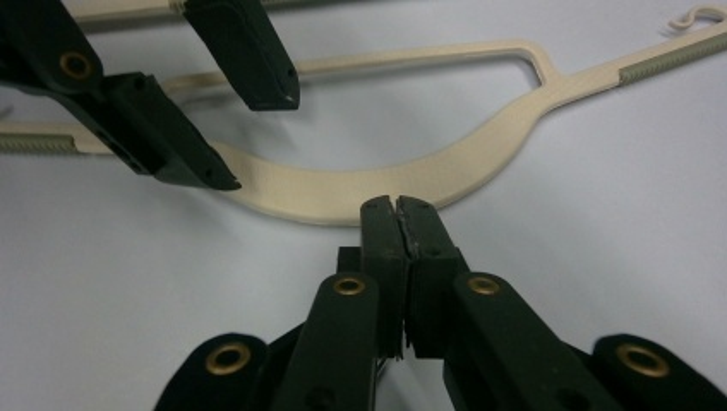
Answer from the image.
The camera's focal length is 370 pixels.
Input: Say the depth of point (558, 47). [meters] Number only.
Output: 0.16
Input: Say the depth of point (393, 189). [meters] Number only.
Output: 0.11
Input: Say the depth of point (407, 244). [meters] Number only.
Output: 0.07
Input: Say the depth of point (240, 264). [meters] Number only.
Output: 0.11
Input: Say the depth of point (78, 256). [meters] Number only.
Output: 0.11
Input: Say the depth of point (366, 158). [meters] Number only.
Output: 0.13
